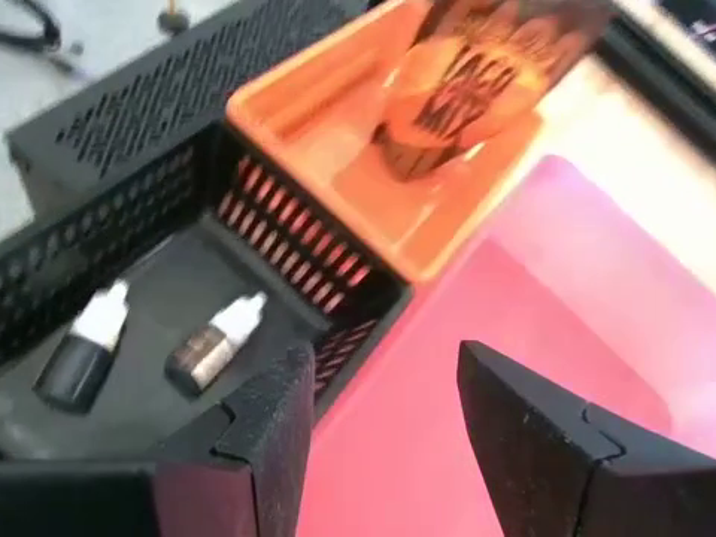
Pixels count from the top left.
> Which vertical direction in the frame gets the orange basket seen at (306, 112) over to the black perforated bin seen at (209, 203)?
Down
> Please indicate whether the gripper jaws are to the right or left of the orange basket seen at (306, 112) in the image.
Right
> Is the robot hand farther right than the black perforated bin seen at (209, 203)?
Yes
